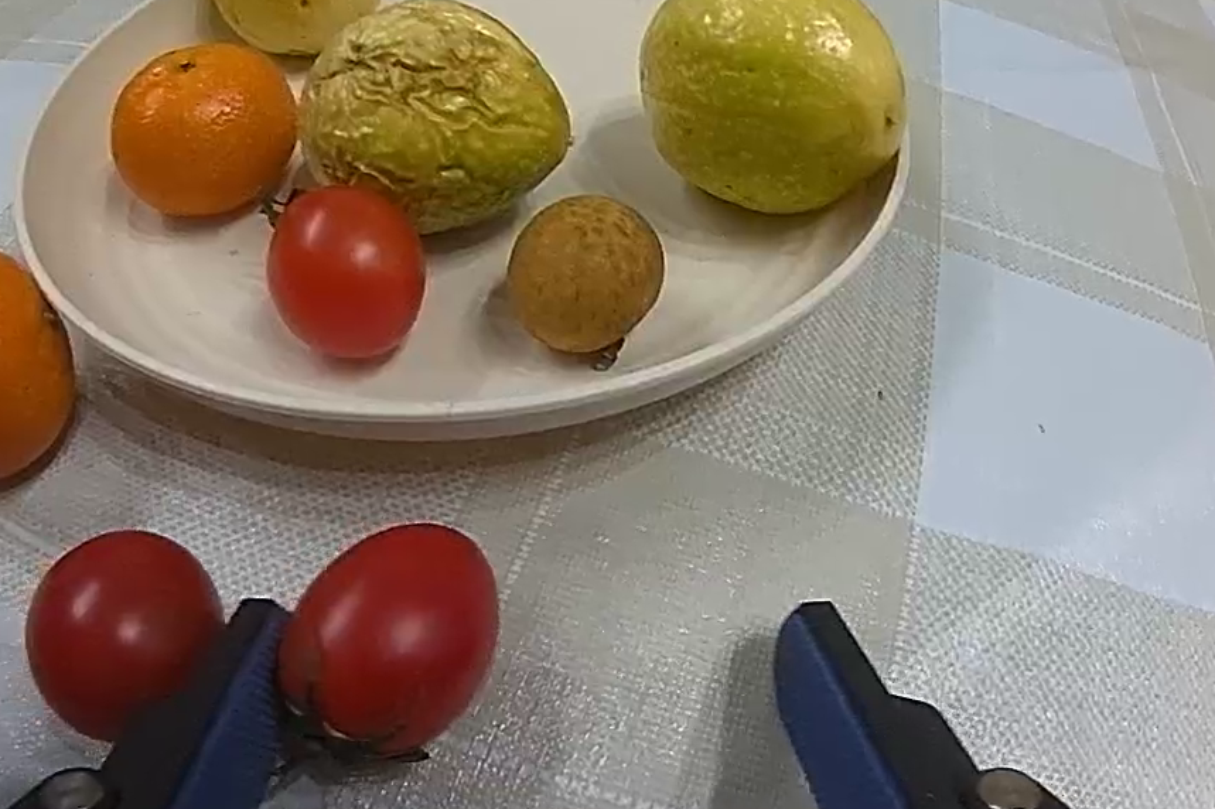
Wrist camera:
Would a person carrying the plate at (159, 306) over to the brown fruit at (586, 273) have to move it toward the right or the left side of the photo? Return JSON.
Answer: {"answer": "right"}
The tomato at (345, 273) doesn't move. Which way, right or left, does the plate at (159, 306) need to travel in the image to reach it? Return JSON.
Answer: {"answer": "right"}
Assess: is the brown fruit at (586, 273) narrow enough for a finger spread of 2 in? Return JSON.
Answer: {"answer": true}
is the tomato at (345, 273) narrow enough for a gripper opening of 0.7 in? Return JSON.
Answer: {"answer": false}
